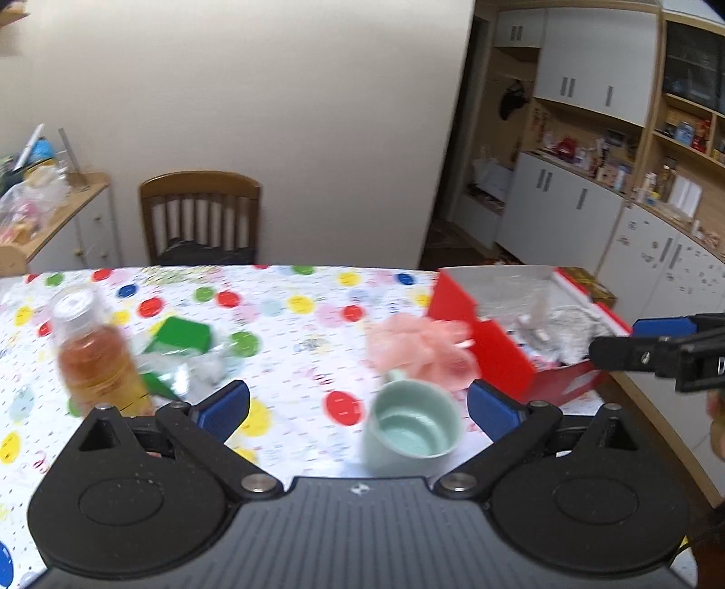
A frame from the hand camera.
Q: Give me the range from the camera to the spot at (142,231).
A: Approx. 1.065 meters
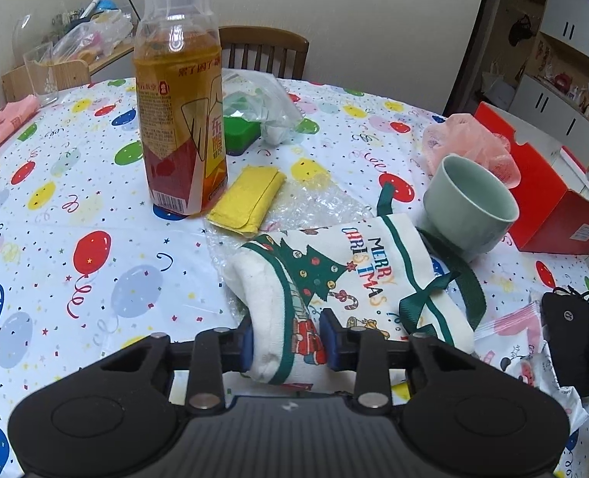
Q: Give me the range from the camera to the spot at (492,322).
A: Approx. 0.193 meters
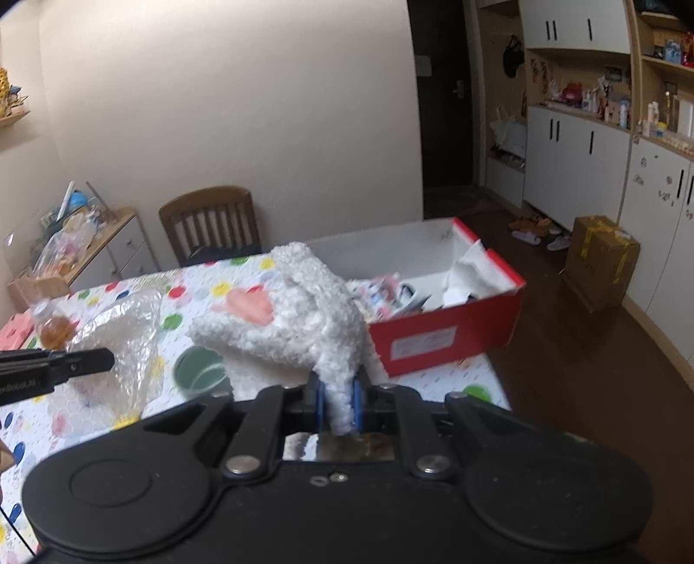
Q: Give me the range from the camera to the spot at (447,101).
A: Approx. 2.495 meters
